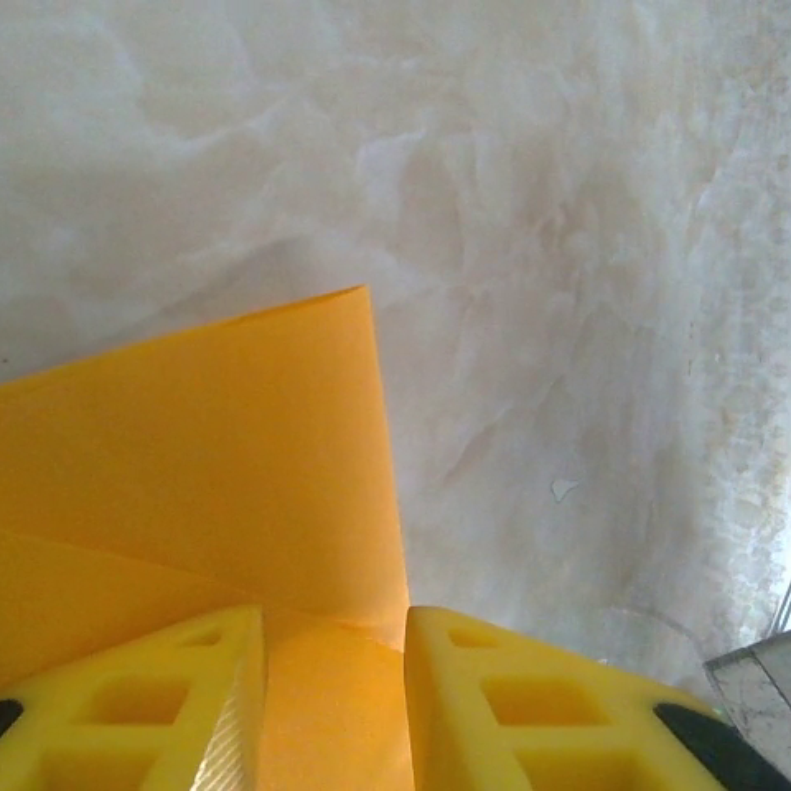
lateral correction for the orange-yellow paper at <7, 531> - Left: 3.6 cm.
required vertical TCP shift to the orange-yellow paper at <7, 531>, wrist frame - Up: 2.8 cm.
